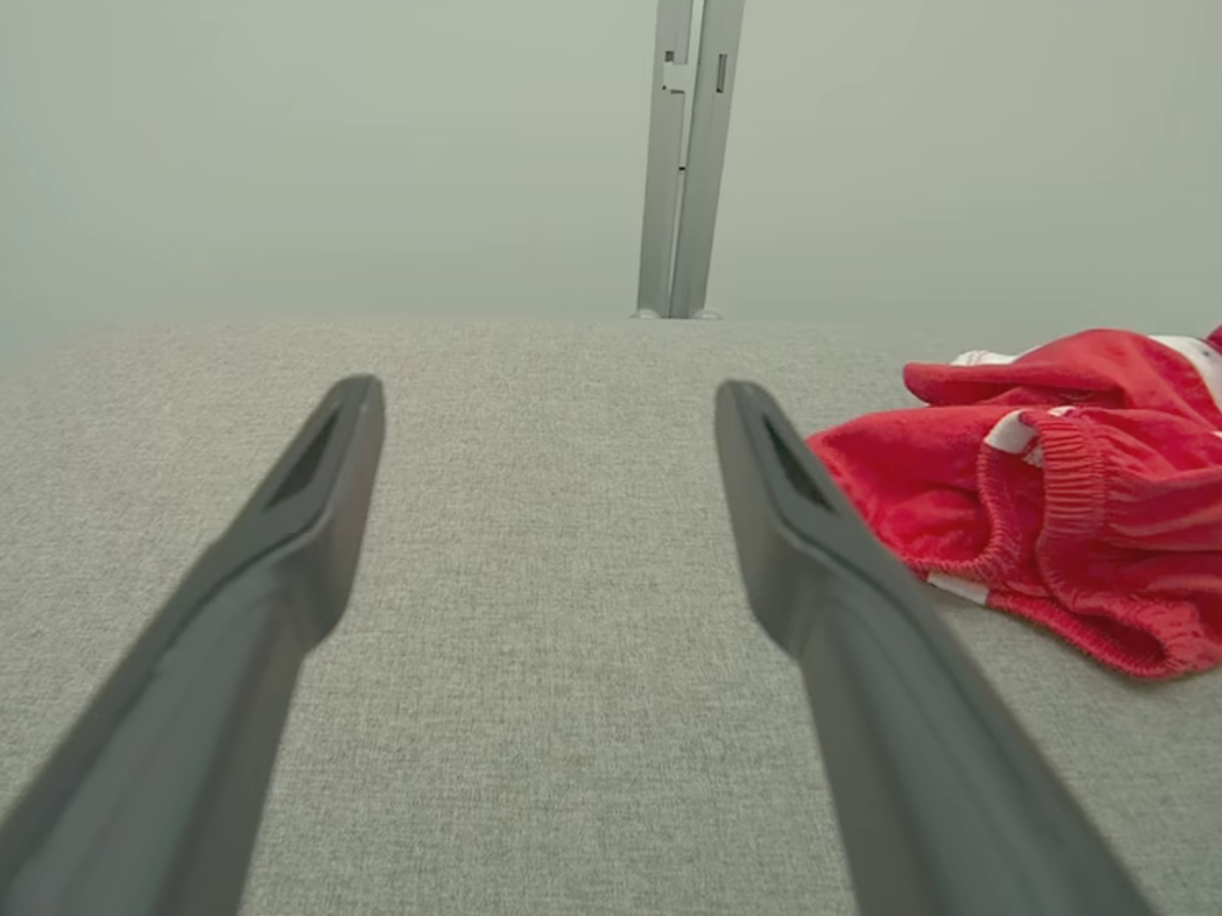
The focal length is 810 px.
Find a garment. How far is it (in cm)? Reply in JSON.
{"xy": [1142, 489], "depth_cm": 25.0}
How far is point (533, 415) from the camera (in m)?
0.406
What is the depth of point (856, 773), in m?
0.068
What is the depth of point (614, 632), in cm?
28.1
